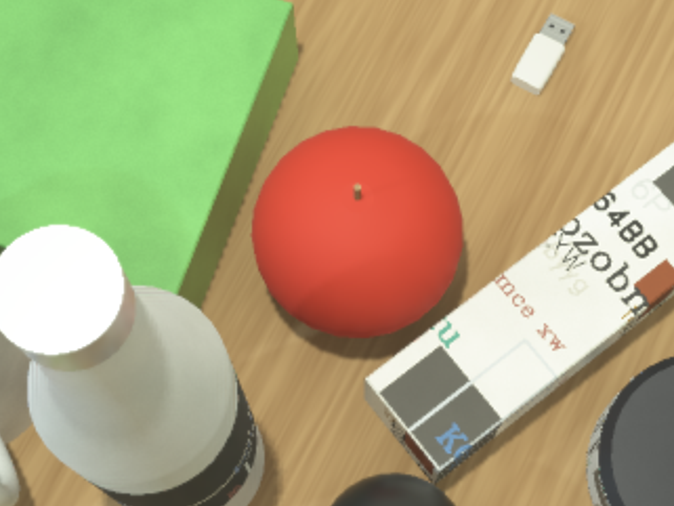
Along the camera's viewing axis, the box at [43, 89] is fifty centimetres out.
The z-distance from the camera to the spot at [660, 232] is forty-nine centimetres.
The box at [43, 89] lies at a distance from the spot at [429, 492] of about twenty-two centimetres.
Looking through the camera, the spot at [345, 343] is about fifty-two centimetres away.
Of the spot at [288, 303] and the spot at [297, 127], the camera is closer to the spot at [288, 303].
